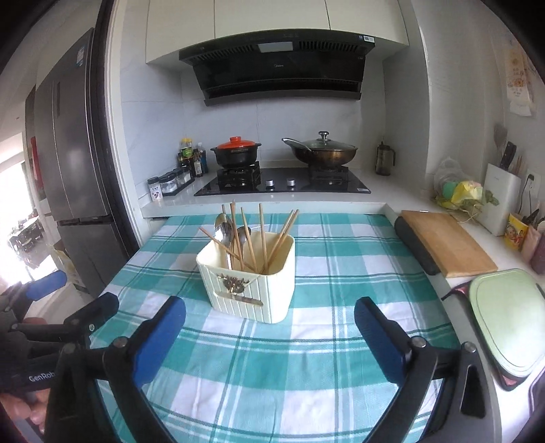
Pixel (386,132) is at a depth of 1011 mm.
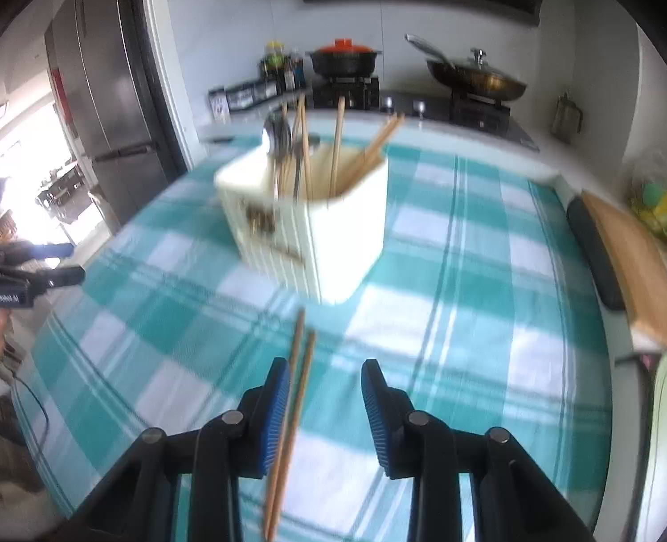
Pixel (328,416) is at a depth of 215 mm.
